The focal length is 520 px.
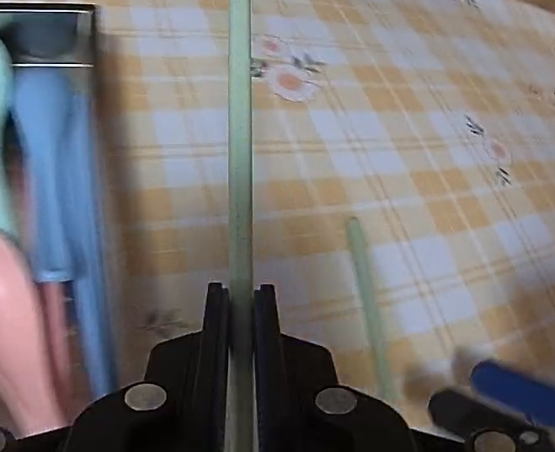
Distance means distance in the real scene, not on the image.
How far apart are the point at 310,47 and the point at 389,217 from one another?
15.2cm

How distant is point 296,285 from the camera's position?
0.852ft

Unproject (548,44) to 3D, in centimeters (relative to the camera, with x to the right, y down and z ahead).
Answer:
(36.0, -22.4, 58.2)

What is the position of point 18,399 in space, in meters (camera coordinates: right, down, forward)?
(-0.094, 0.067, 0.169)

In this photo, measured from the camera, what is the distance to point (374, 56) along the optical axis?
401mm

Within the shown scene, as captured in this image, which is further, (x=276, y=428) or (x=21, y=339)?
(x=21, y=339)

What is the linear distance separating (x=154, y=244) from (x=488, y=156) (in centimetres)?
26.8

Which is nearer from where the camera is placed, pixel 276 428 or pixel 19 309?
pixel 276 428

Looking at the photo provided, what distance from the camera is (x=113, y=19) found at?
320 millimetres

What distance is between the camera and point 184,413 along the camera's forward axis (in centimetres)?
7.9

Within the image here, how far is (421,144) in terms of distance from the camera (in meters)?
0.36

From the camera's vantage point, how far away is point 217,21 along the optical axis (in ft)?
1.17

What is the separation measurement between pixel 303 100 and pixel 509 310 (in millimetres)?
191

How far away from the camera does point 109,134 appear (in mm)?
268

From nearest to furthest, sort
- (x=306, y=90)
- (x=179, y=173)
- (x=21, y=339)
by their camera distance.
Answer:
(x=21, y=339), (x=179, y=173), (x=306, y=90)

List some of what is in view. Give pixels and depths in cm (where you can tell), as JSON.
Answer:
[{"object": "blue plastic spoon", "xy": [44, 144], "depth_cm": 23.0}, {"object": "long pale-green chopstick", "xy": [239, 144]}]

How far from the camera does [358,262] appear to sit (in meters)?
0.28

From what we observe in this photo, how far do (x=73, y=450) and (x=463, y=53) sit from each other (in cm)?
49.3
